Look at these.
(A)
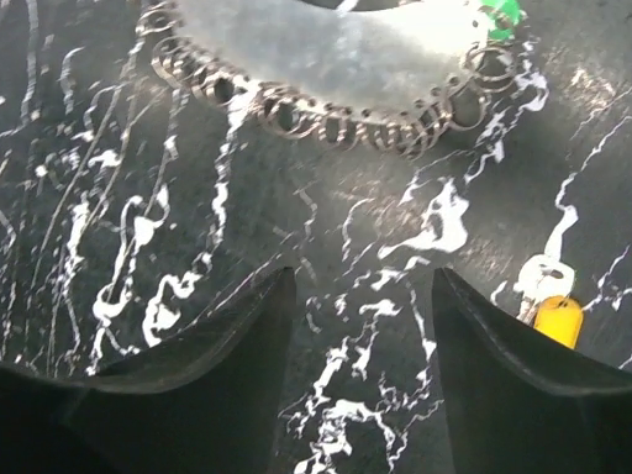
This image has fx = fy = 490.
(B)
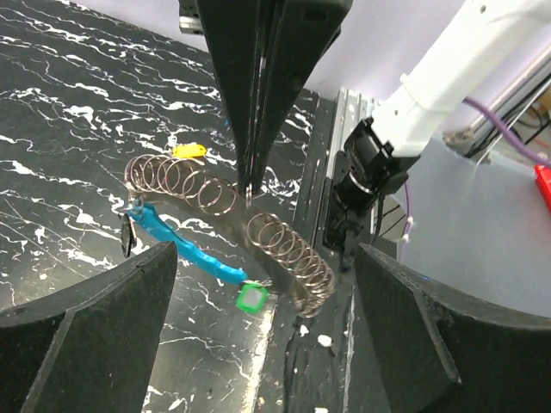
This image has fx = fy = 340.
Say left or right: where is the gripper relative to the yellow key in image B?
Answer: right
